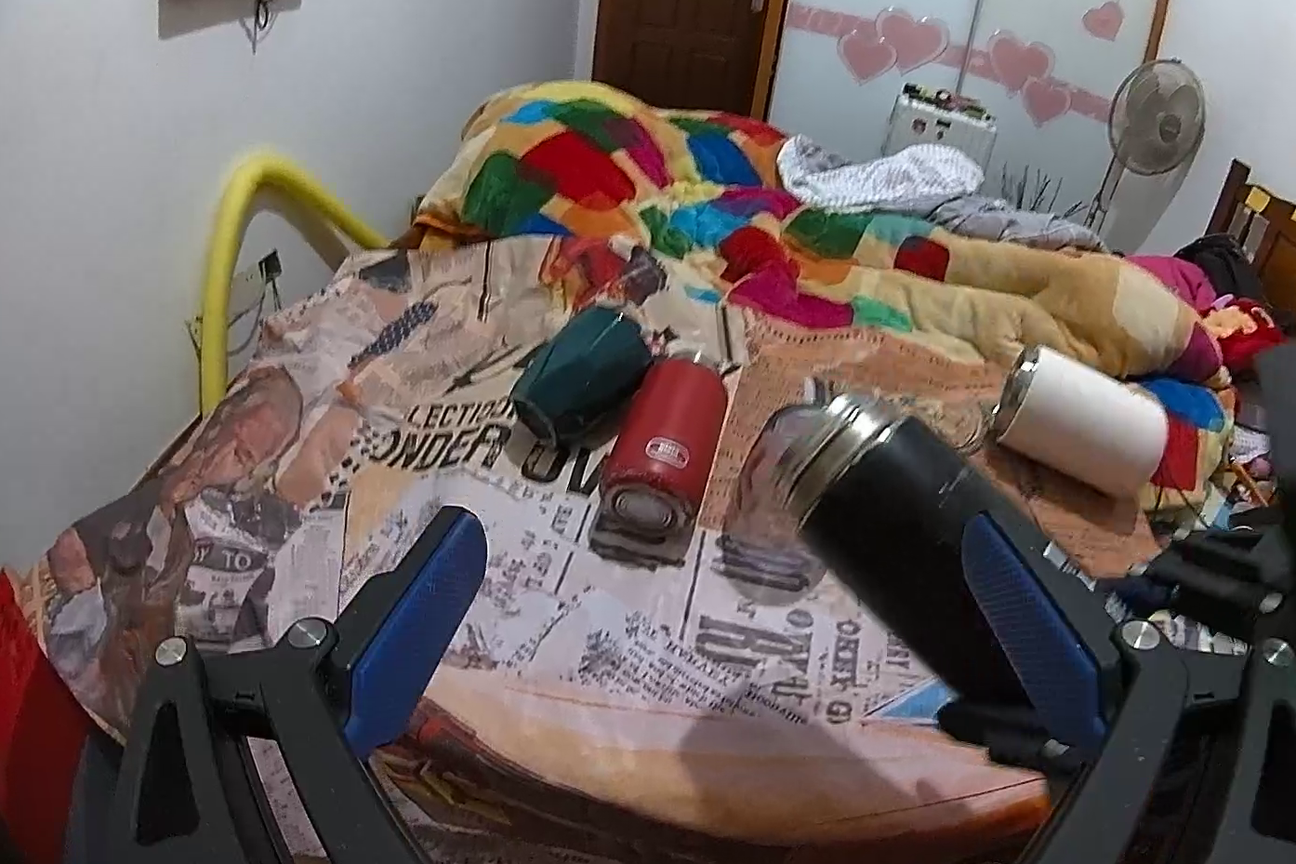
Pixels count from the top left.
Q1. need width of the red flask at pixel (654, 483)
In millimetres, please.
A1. 56 millimetres.

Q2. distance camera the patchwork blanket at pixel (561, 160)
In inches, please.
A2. 30.0 inches.

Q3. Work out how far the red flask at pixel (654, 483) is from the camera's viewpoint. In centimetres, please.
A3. 29.5 centimetres.

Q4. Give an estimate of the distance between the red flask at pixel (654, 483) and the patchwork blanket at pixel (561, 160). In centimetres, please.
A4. 61.0 centimetres.

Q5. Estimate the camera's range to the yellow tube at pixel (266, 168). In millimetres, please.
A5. 897 millimetres.

